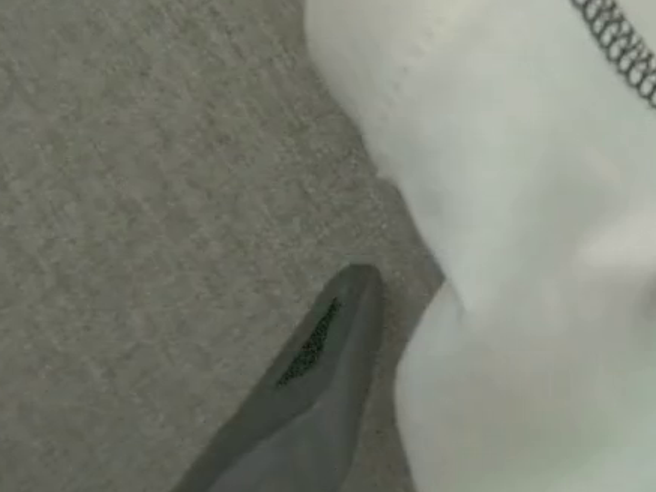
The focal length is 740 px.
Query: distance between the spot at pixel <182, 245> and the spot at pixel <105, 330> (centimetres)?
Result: Approx. 1.6 centimetres.
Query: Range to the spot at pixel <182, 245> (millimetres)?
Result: Approx. 118 millimetres.
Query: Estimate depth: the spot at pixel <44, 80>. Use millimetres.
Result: Approx. 124 millimetres.
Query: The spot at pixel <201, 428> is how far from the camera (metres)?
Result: Approx. 0.112 metres.
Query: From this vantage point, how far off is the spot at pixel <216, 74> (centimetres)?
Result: Approx. 12.3 centimetres.
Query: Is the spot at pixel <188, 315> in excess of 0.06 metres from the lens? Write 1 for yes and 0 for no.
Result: 1
